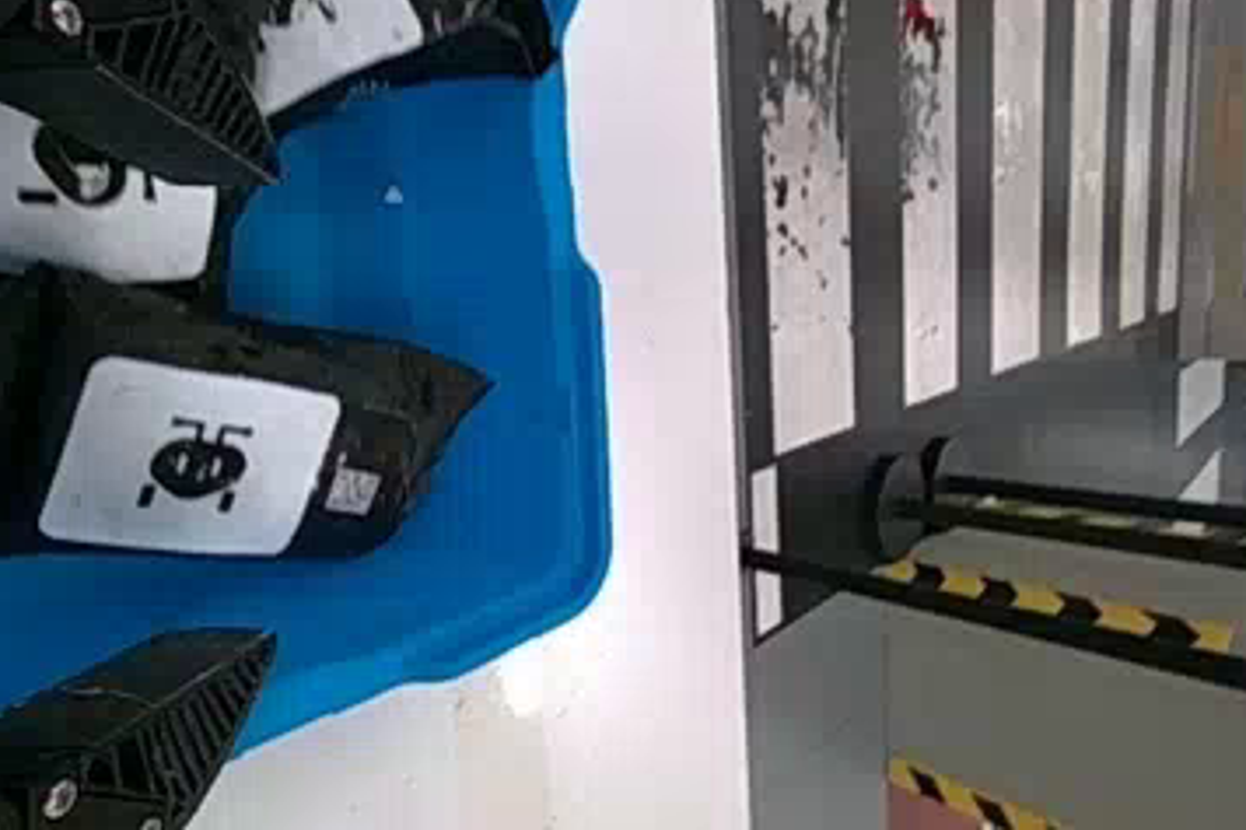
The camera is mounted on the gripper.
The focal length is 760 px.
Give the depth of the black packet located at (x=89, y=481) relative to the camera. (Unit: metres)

The depth is 0.193 metres.

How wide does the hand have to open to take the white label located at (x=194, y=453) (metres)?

Around 0.065 metres, I'd say.

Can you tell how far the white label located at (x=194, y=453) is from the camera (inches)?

The camera is 8.1 inches from the white label located at (x=194, y=453).

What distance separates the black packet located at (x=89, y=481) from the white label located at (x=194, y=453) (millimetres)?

They're about 25 millimetres apart.

